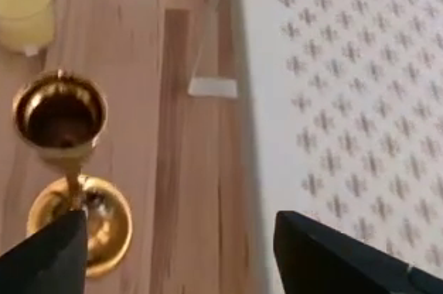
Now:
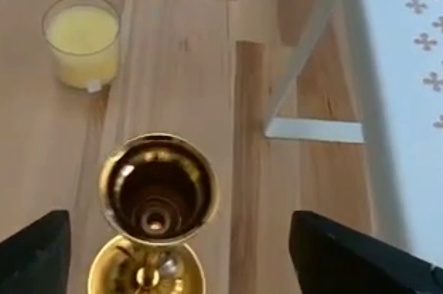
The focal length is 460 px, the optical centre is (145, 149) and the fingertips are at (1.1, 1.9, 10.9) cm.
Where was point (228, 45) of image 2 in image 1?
[157, 13]
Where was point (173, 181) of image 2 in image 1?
[78, 114]
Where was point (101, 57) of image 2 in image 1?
[35, 22]
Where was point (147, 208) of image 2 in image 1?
[59, 136]
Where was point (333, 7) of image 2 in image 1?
out of view
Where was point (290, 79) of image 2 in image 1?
[203, 40]
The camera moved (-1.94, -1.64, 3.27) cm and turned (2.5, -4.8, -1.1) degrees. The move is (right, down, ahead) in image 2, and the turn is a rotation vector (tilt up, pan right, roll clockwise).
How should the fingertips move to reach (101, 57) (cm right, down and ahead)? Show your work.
Same point in image 1: (35, 22)
Lens distortion: small
Without the rotation = (35, 22) rotated by (-2.5, 4.8, 1.1) degrees = (78, 44)
Disparity in x = 78 - 101 = -23 px
Pixels from centre = 78 - 145 = -67 px
Depth = (focal length * move right - pixels from centre * move ahead) / disparity = (460 * (-1.94) - (-67) * 3.27) / (-23) = (-892.4 - (-219.09)) / (-23) = -673.31 / (-23) = 29.3 cm
Right of the camera = (x - centre x) * depth / focal length = (101 - 145) * 29.3 / 460 = -2.8 cm
Down from the camera = (y - centre y) * depth / focal length = (57 - 149) * 29.3 / 460 = -5.9 cm
From the fingertips = (right, down, depth) - fingertips = (-2.8, -5.9, 29.3) - (1.1, 1.9, 10.9) = (-3.9, -7.8, 18.4) cm
Between the fingers? no
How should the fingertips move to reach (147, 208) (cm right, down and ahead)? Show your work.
Same point in image 1: (59, 136)
Lens distortion: small
Without the rotation = (59, 136) rotated by (-2.5, 4.8, 1.1) degrees = (98, 155)
Disparity in y = 155 - 208 = -53 px
Pixels from centre = 155 - 149 = 6 px
Depth = (focal length * move down - pixels from centre * move ahead) / disparity = (460 * (-1.64) - 6 * 3.27) / (-53) = (-754.4 - 19.62) / (-53) = -774.02 / (-53) = 14.6 cm
Right of the camera = (x - centre x) * depth / focal length = (147 - 145) * 14.6 / 460 = 0.1 cm
Down from the camera = (y - centre y) * depth / focal length = (208 - 149) * 14.6 / 460 = 1.9 cm
From the fingertips = (right, down, depth) - fingertips = (0.1, 1.9, 14.6) - (1.1, 1.9, 10.9) = (-1.0, 0.0, 3.7) cm
Between the fingers? no
